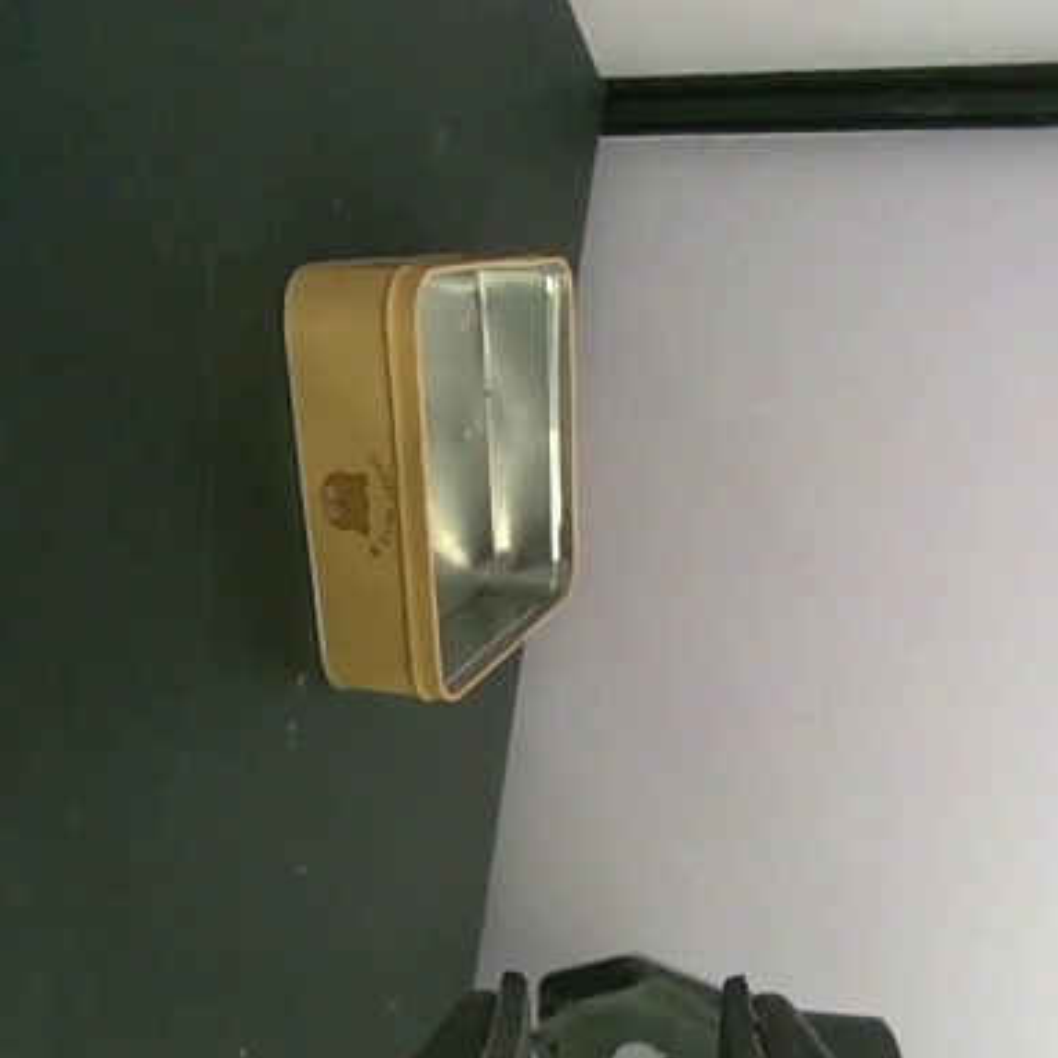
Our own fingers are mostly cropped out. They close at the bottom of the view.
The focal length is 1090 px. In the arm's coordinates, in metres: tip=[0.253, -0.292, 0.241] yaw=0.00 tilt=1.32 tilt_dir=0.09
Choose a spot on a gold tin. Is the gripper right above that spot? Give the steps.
Gold tin: pixel (399, 332)
Going straight down, the gripper lands at: (626, 1044)
Offset right in the image ≈ 0.315 m (measured parallel to the ground, though from here the point appears left of the landing spot)
Offset up in the image ≈ 0.041 m
Image right, in the arm's axes = (cos(yaw), sin(yaw)) = (cos(0.00), sin(0.00)) = (1.000, 0.000)
Image up, in the arm's axes = (-sin(yaw), cos(yaw)) = (0.000, 1.000)
Move = offset right × image right + offset up × image up = 0.315 × (1.000, 0.000) + 0.041 × (0.000, 1.000) = (0.315, 0.041) m
Goal = tip + move = (0.253, -0.292) + (0.315, 0.041) = (0.568, -0.251) m
Distance to move = √(0.315² + 0.041²) = 0.318 m
Lined up (within 0.02 m)? 0.318 ≥ 0.02, so no
